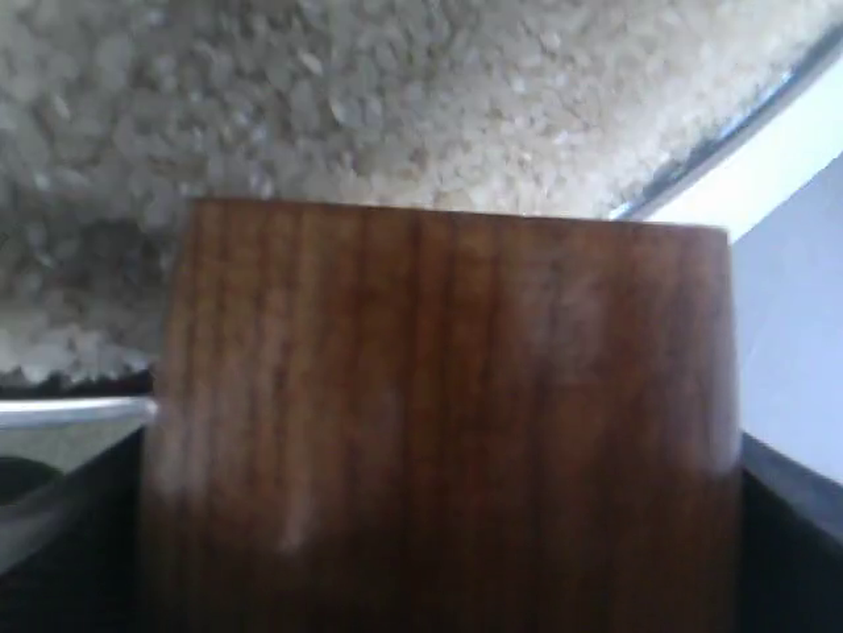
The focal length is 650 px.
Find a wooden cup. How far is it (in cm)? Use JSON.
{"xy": [443, 422], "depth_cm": 6.9}
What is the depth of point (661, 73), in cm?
13.0
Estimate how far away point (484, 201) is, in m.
0.14
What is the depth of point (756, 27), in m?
0.13
